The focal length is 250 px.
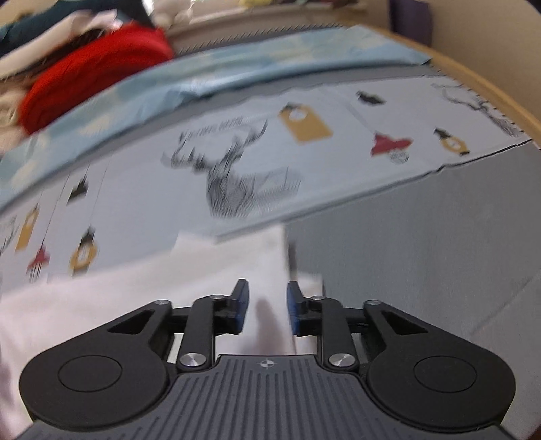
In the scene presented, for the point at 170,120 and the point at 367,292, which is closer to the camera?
the point at 367,292

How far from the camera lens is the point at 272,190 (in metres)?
0.315

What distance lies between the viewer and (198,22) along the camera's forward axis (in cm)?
86.7

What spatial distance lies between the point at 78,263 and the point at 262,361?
36.7 centimetres

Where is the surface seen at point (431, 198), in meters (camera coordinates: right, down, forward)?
(0.205, -0.037, 0.270)

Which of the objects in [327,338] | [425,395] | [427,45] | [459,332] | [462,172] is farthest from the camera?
[427,45]

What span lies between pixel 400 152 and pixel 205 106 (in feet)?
1.343

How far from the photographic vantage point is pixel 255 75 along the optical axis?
1.766 feet

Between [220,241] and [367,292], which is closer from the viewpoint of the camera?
[367,292]

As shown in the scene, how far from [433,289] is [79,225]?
1.661 feet

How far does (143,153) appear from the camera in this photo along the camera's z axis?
435mm

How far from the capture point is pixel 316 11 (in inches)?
35.90

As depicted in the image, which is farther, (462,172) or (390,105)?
(390,105)

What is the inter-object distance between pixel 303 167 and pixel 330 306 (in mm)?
268

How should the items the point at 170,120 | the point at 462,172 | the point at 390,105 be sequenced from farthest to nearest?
the point at 170,120 → the point at 390,105 → the point at 462,172

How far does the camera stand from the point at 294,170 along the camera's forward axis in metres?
0.333

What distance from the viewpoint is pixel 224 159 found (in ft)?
1.221

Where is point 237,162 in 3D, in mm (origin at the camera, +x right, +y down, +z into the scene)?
(-44, -96, 362)

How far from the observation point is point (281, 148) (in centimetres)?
36.7

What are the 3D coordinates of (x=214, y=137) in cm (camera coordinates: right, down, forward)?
(-9.3, -15.7, 41.6)

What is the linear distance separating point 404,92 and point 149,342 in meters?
0.612

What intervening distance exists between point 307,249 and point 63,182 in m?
0.572

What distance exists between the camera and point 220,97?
520 millimetres
